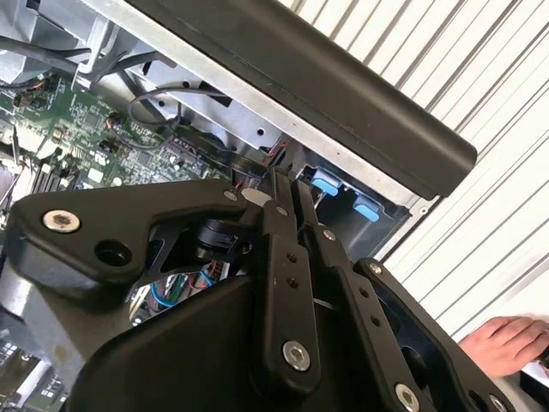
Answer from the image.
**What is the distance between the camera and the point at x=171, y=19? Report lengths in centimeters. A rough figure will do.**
around 16 cm

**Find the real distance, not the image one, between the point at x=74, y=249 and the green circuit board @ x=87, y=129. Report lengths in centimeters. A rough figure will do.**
around 31 cm

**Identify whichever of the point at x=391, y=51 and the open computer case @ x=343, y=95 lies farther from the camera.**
the point at x=391, y=51

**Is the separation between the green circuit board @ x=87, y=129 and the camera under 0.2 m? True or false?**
false

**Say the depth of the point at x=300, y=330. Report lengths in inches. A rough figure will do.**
around 3 in

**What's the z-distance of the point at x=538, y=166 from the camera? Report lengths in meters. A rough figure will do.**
around 0.35 m

